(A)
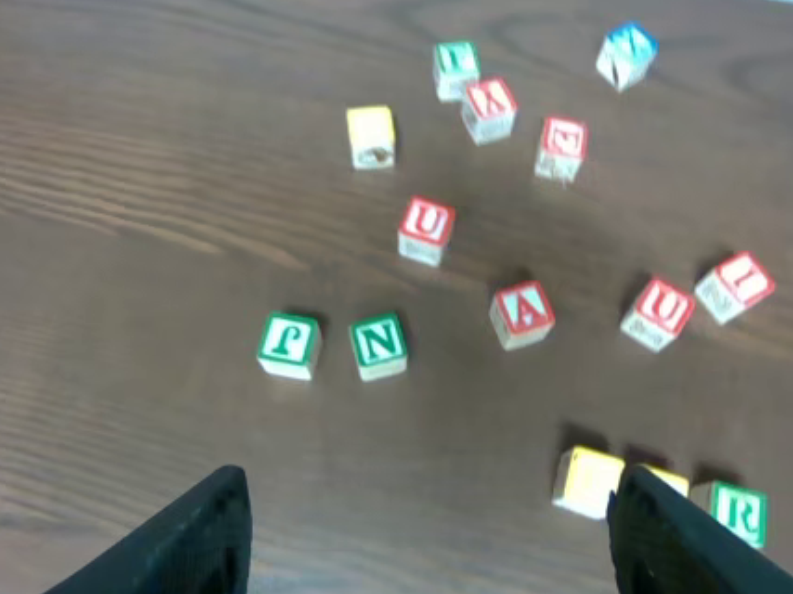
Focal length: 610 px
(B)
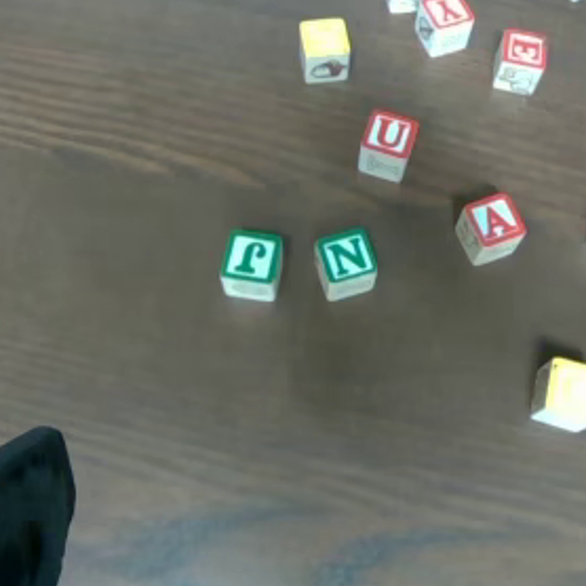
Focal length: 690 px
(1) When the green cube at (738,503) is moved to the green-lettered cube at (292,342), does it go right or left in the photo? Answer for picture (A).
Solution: left
